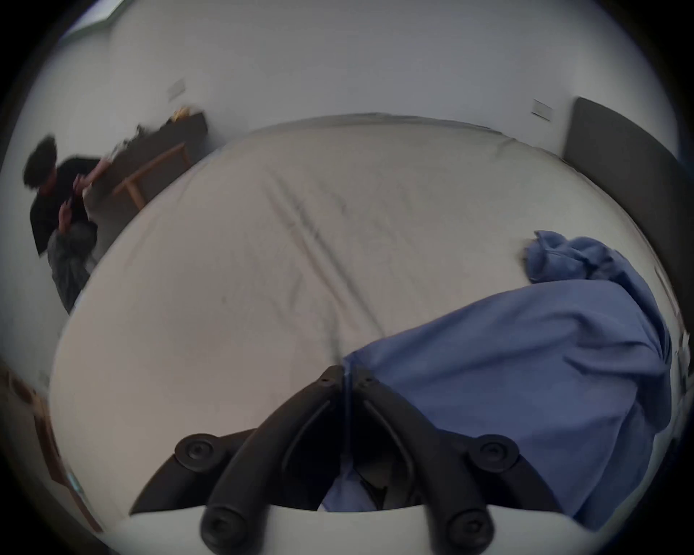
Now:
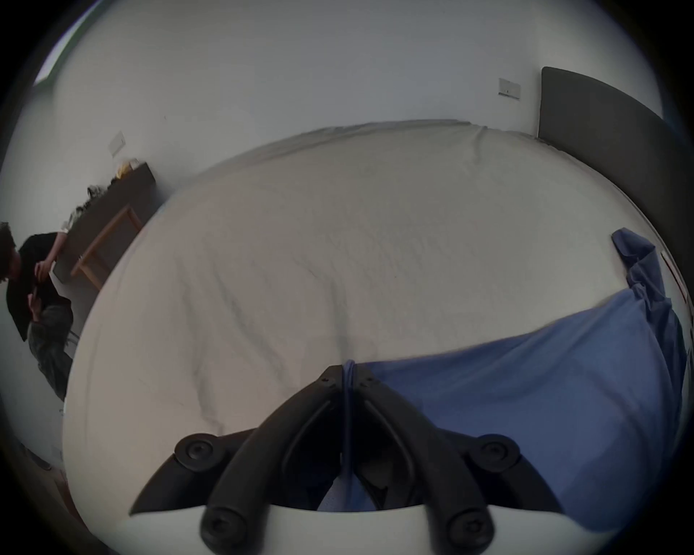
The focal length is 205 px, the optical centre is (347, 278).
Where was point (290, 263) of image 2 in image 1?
[371, 173]
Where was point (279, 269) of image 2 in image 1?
[363, 174]
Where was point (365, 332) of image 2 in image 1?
[422, 201]
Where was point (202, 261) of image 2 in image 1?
[293, 169]
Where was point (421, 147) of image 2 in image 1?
[456, 139]
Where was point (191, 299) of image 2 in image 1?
[288, 184]
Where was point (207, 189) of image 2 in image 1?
[273, 138]
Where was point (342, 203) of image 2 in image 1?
[401, 155]
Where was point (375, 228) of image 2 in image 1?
[424, 168]
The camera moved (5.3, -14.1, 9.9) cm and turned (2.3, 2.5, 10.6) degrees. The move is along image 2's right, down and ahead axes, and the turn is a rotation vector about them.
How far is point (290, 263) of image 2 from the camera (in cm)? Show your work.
Same point in image 1: (371, 173)
Lens distortion: too large to triangulate
Estimated depth ≈ 20.2 cm
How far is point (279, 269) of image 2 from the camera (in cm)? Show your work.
Same point in image 1: (363, 174)
Lens distortion: too large to triangulate
Estimated depth ≈ 19.9 cm
